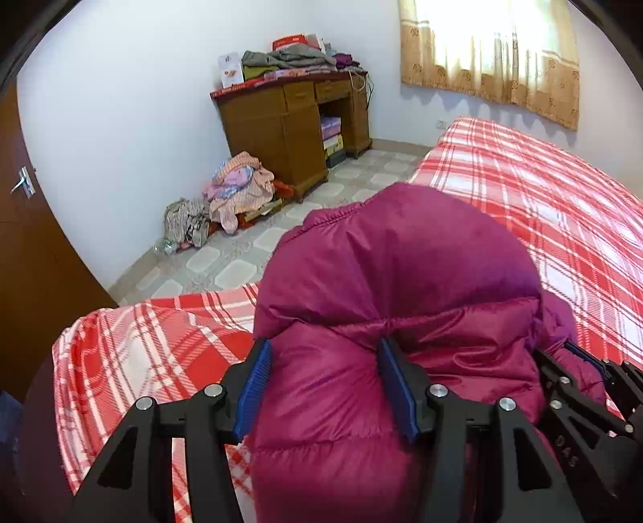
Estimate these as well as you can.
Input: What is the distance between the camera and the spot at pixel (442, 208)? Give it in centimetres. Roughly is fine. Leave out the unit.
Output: 13
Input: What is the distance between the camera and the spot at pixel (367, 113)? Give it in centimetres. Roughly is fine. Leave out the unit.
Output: 169
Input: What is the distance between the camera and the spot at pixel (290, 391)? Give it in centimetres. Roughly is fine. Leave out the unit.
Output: 10
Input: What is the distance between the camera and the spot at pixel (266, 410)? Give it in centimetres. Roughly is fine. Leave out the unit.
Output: 10
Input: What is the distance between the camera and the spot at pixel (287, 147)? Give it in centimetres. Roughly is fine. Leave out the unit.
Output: 118
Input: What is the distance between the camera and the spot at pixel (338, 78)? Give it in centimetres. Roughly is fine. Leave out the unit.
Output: 125
